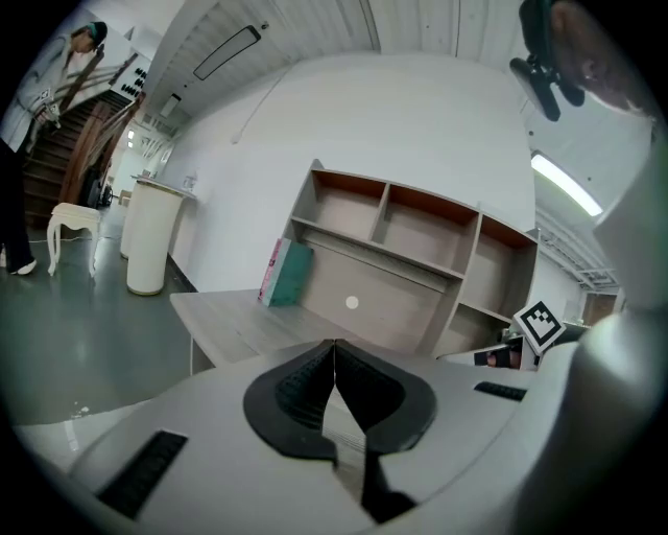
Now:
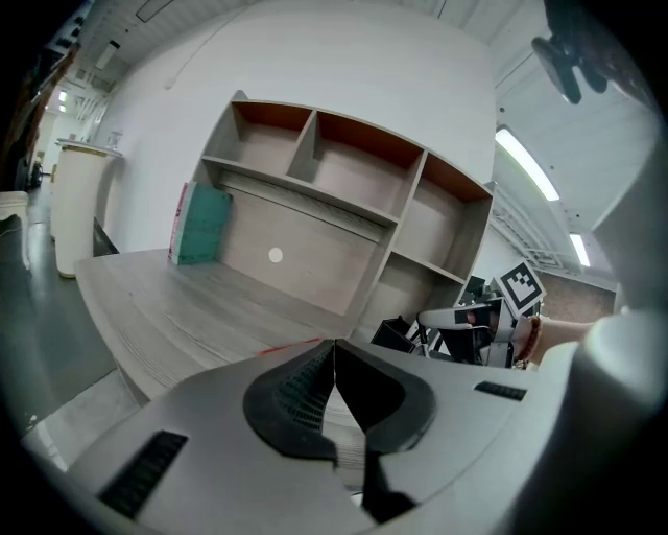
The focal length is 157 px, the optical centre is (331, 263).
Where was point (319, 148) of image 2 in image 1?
[389, 211]
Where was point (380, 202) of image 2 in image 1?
[443, 257]
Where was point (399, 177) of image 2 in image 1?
[457, 233]
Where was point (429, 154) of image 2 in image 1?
[483, 216]
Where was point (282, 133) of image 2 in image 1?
[355, 197]
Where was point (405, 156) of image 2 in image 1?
[463, 216]
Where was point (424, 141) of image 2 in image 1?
[474, 197]
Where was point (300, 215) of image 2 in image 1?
[374, 270]
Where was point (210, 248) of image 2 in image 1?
[293, 293]
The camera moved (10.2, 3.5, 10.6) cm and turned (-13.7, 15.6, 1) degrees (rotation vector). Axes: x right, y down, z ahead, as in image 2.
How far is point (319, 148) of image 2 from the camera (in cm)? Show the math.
Match in image 1: (389, 211)
Lens distortion: too large to triangulate
Depth ≈ 45.1 cm
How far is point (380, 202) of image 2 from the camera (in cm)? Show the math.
Match in image 1: (443, 257)
Lens distortion: too large to triangulate
Depth ≈ 46.7 cm
